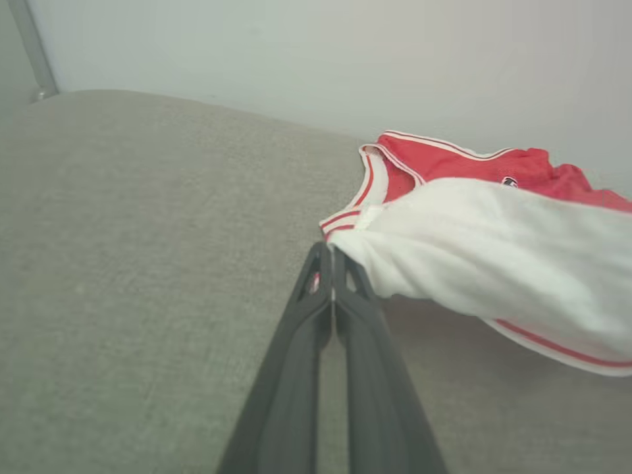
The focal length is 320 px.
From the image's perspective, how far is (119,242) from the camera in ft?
0.67

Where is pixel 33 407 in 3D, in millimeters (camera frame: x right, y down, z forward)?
(-117, 71, 141)

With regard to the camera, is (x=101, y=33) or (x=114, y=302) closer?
(x=114, y=302)

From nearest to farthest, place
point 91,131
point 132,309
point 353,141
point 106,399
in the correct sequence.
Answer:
point 106,399
point 132,309
point 91,131
point 353,141

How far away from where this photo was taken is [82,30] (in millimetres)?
521

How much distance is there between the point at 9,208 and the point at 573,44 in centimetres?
62.2

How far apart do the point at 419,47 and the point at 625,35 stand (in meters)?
0.28

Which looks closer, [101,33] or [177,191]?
[177,191]

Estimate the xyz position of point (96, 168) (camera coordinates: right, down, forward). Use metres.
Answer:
(-0.165, -0.052, 0.257)

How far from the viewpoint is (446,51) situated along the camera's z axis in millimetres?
431

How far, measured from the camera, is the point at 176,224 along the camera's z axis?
0.22m

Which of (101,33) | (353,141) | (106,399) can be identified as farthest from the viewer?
(101,33)

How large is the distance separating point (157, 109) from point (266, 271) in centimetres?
25.1

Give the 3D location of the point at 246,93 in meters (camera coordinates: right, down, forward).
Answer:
(-0.113, -0.236, 0.535)

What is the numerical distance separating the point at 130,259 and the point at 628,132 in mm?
671

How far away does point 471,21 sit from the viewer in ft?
1.31

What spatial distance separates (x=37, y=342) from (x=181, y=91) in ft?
1.66

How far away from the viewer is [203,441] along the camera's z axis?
0.14 metres

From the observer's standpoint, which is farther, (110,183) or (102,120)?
(102,120)

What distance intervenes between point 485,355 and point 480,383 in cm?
1.8

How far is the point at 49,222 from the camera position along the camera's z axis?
0.21 meters

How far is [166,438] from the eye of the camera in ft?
0.46

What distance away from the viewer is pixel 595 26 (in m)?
0.37
